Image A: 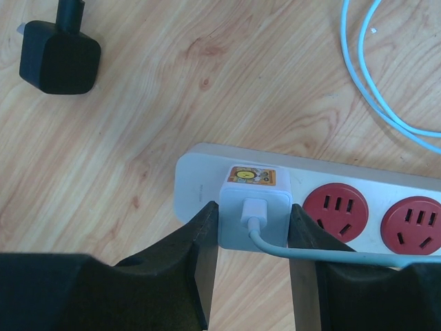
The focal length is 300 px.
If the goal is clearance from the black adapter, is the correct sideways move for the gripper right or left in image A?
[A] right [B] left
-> A
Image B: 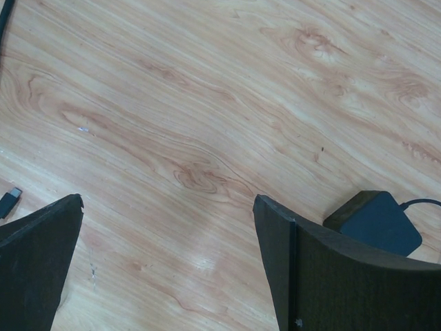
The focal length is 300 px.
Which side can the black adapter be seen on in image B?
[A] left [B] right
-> B
